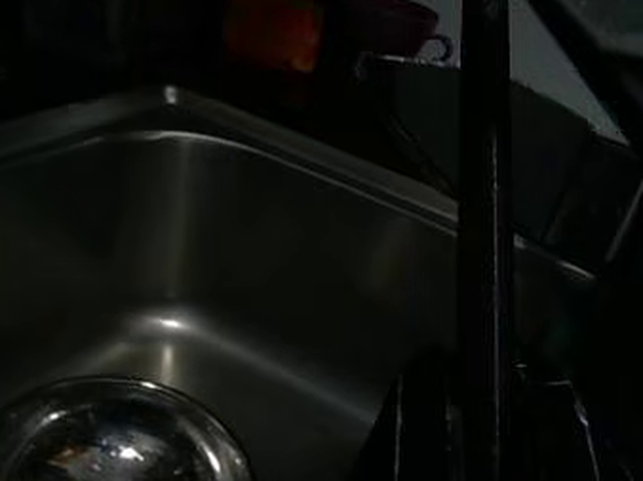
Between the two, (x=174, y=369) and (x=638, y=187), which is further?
(x=174, y=369)

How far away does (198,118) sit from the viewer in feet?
1.976

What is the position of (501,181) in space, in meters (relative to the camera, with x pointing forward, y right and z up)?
(0.091, 0.021, 0.007)

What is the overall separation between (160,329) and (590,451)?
0.553m

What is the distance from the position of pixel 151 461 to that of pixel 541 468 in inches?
17.89

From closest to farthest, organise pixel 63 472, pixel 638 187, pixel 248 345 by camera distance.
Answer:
pixel 638 187
pixel 63 472
pixel 248 345

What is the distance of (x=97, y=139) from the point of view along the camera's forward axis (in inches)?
20.99

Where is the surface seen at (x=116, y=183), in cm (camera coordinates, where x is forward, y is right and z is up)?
(55.0, -13.7, 3.8)

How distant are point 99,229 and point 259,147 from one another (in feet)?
0.413

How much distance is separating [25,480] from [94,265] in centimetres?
16.2

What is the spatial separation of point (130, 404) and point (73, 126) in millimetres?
184

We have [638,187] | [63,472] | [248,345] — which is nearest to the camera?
[638,187]

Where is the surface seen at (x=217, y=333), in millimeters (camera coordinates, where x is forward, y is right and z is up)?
(614, -79, -73)

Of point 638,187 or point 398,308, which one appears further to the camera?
point 398,308

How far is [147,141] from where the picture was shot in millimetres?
559

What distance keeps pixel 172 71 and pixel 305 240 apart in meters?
0.177

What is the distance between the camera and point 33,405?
18.70 inches

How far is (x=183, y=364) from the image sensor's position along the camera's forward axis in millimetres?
598

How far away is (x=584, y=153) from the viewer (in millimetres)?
146

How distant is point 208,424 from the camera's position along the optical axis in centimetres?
51.3

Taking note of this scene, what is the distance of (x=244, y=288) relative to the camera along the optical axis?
1.966 ft

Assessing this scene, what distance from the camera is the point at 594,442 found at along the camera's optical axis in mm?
77
